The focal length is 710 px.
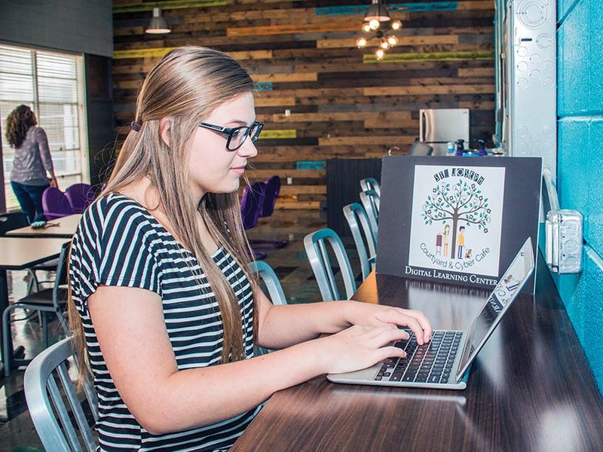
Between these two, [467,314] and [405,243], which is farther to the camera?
[405,243]

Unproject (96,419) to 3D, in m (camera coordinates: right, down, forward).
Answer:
(-0.42, 0.40, 1.46)

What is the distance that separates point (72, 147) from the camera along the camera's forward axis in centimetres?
1032

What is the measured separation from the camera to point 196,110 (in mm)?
1358

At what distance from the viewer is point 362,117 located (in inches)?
409

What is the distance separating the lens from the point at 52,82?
32.0 ft

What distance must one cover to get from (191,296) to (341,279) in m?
4.76

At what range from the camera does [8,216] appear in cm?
488

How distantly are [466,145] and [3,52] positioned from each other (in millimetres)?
5992

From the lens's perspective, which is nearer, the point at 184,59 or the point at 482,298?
the point at 184,59

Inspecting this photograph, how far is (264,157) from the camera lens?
10.8m

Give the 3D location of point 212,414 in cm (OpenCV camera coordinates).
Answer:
(-15, 33, 122)

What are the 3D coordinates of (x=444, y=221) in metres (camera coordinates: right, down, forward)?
(0.44, -0.01, 2.16)

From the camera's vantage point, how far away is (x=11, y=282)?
646cm

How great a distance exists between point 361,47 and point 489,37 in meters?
1.80

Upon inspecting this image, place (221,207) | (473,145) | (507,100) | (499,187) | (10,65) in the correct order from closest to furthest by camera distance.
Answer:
(221,207)
(499,187)
(507,100)
(473,145)
(10,65)

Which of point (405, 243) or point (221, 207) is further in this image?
point (405, 243)

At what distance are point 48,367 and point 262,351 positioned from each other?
801mm

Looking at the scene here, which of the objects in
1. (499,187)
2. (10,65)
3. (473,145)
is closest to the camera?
(499,187)

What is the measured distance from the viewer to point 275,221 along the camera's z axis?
10367 mm

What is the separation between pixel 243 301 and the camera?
154 centimetres

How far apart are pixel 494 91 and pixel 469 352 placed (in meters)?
9.18

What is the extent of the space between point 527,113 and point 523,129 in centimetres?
5
